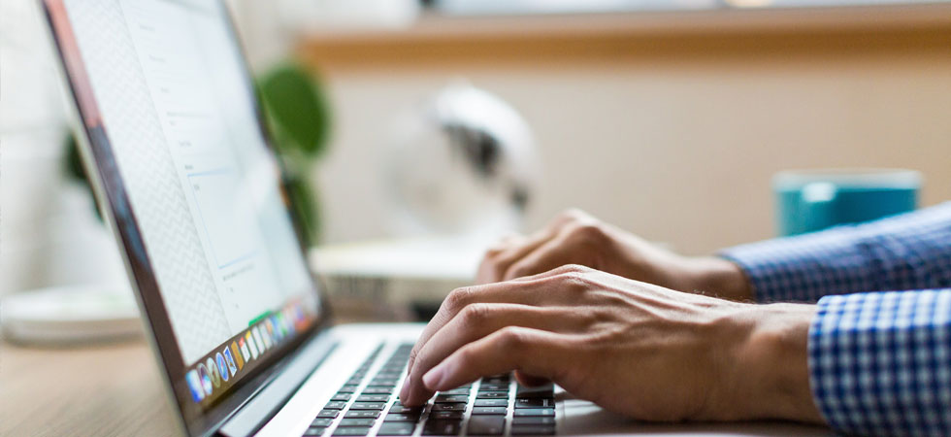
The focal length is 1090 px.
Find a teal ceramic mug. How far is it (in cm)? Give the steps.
Pixel: (840, 196)
Edges: (776, 204), (920, 186)
Span in pixels = √((920 − 776)² + (204 − 186)²) = 145 px
Real span ≈ 9.5 cm
Depth = focal length × real span ÷ span in pixels = 1090 × 9.5 ÷ 145 = 71.4 cm
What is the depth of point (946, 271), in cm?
62.7
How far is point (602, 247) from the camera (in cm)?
58.6
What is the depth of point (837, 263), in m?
0.64
